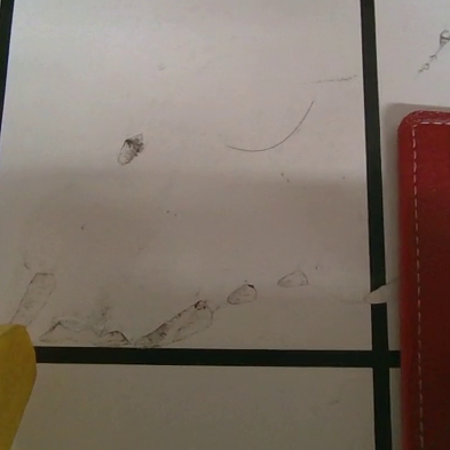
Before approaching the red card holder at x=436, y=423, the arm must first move 0.042 m right and 0.023 m down.
